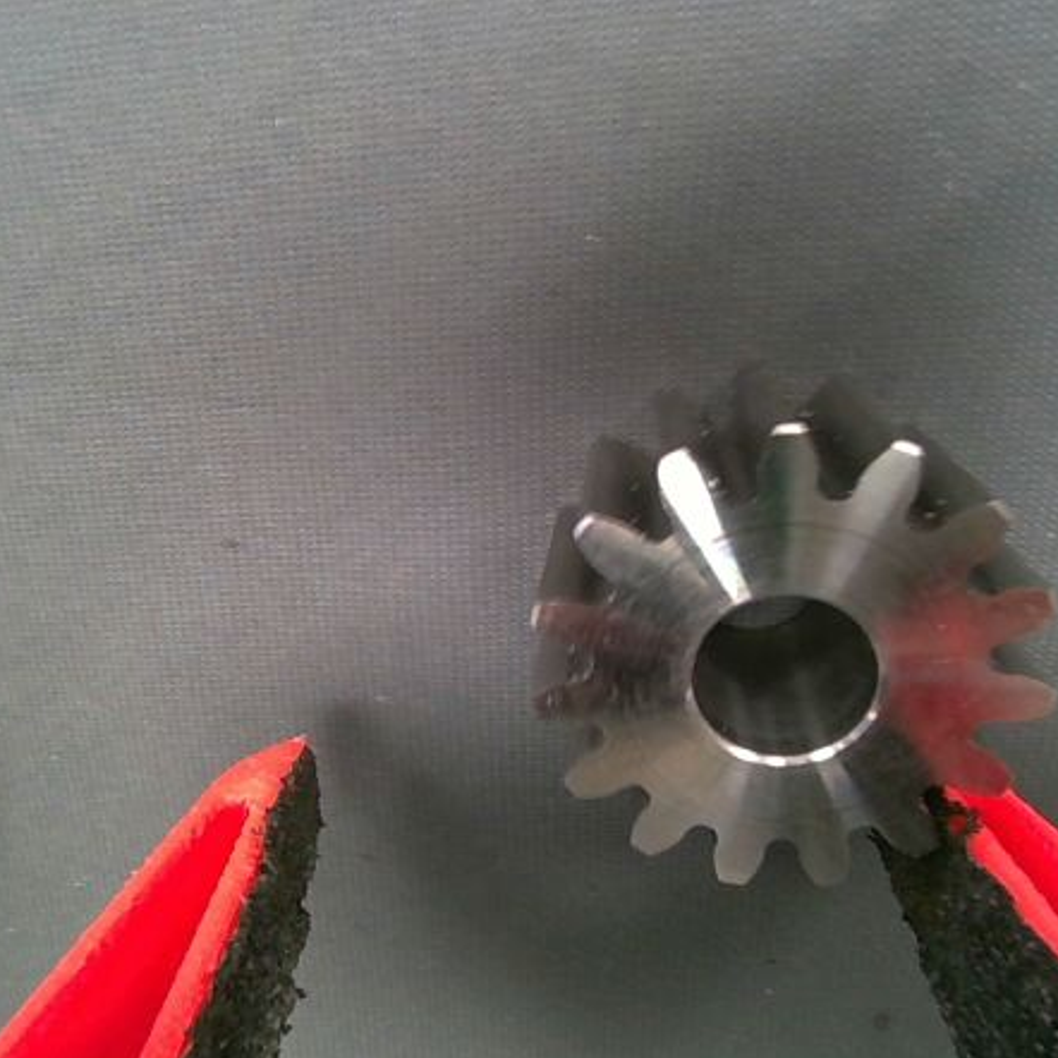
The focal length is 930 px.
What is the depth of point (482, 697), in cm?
10.4
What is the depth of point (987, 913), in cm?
8.5
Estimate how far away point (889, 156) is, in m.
0.080
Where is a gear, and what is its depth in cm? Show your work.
Position in the image: (834, 635)
Opposite edges: (546, 651), (992, 651)
Size in pixels = 992 − 546 = 446 px
Actual size ≈ 4.4 cm
Distance from the camera = focal length × actual size / size in pixels = 930 × 4.4 / 446 = 9.2 cm
